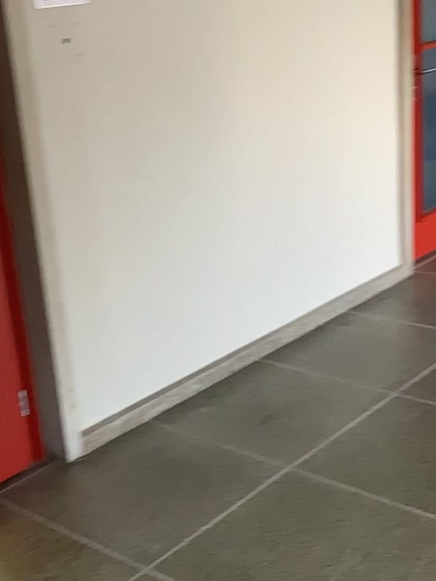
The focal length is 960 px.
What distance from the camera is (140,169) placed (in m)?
3.37

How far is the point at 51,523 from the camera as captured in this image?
288 centimetres

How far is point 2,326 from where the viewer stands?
120 inches

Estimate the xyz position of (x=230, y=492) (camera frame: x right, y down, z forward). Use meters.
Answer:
(0.04, 0.63, 3.00)

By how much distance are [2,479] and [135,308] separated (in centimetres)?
76

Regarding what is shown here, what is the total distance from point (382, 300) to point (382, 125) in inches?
32.9

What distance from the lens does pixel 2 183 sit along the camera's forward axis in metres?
2.96

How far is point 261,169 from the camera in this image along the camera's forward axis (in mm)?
3896

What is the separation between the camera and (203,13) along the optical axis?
11.5 ft

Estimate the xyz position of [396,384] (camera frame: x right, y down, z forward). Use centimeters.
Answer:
(68, 36, 370)

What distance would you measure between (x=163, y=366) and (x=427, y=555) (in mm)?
1315

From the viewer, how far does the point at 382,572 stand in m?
2.56

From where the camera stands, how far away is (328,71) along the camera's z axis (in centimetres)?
417

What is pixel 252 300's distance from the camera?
3.98m

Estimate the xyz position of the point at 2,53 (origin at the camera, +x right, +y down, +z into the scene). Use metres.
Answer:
(-0.65, -0.72, 2.85)
